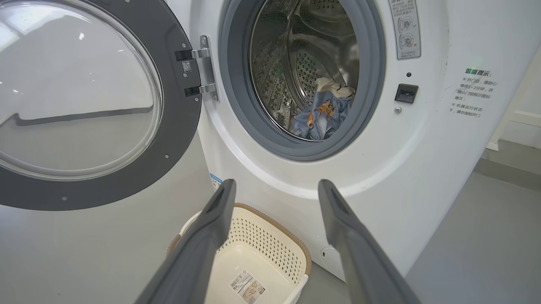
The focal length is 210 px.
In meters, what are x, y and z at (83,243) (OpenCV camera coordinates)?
(-0.546, 0.279, 0.586)

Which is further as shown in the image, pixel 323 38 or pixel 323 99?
pixel 323 38

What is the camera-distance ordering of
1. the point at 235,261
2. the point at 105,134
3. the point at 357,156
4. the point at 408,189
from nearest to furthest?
the point at 408,189
the point at 357,156
the point at 105,134
the point at 235,261

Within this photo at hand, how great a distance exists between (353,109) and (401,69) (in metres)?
0.07

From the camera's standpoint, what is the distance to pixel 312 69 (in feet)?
2.00

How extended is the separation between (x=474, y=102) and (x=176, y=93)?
45.3cm

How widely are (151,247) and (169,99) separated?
430mm

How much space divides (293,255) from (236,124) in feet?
1.03

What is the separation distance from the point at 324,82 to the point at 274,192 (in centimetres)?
27.2

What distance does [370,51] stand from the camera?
0.24 meters

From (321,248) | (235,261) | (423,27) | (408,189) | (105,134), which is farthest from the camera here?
(235,261)

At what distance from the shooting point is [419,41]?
0.21 m

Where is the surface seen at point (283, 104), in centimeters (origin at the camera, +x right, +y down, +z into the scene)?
(4.5, -13.2, 60.3)

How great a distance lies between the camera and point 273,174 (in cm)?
47.1

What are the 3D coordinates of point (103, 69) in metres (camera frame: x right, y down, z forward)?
(-0.269, -0.132, 0.330)

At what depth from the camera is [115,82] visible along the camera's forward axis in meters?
0.35

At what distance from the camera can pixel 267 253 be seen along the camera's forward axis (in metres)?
0.52

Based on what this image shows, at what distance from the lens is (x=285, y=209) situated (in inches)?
18.48

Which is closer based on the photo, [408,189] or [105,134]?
[408,189]

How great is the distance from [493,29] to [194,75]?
1.442ft

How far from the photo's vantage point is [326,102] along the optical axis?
0.47m

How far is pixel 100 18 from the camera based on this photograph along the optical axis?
30.7 centimetres

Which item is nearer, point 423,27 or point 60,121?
point 423,27
